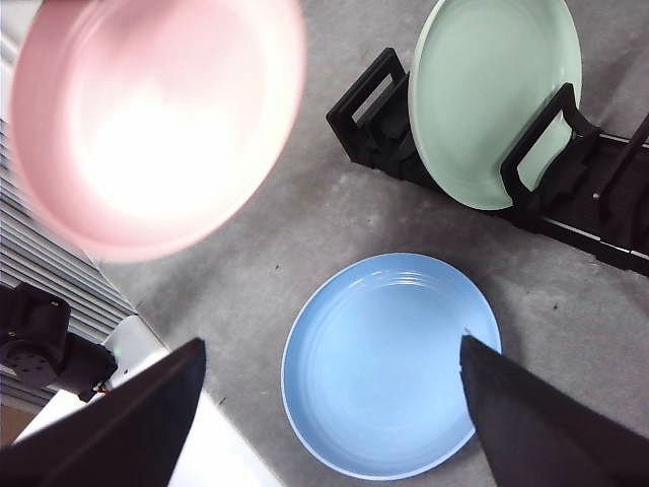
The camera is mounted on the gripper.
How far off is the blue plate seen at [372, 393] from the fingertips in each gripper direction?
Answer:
Right by 34 millimeters, down by 194 millimeters, forward by 219 millimeters.
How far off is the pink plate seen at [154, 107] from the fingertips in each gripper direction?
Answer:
Left by 117 millimeters, up by 46 millimeters, forward by 209 millimeters.
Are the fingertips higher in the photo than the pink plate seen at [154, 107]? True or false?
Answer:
False.
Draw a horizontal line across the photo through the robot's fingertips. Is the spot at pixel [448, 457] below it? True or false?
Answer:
True.
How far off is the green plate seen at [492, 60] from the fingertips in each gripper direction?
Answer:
Right by 138 millimeters, up by 75 millimeters, forward by 324 millimeters.
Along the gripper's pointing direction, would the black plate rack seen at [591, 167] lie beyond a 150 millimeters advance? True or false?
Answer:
True.
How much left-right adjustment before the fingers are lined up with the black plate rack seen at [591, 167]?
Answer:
Right by 238 millimeters.
